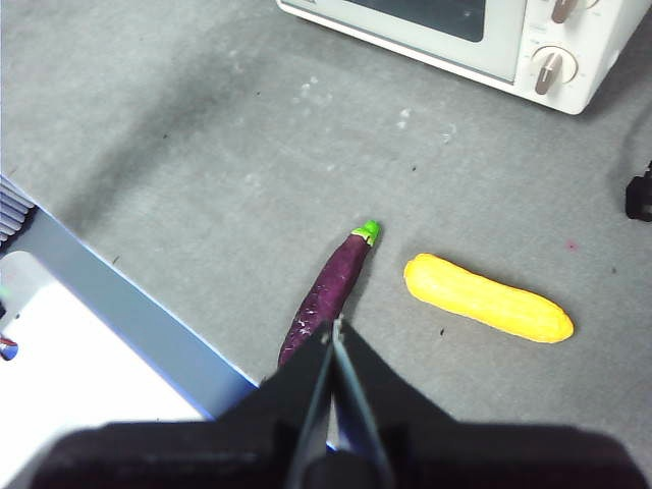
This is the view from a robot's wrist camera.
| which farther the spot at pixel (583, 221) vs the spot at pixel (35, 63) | The spot at pixel (35, 63). |
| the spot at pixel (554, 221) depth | 40.5 centimetres. |
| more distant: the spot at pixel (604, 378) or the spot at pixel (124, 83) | The spot at pixel (124, 83). |
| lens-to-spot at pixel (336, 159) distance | 48.0 centimetres. |
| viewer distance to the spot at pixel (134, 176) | 53.1 centimetres. |
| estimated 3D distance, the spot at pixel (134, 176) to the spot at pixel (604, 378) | 50.4 centimetres. |
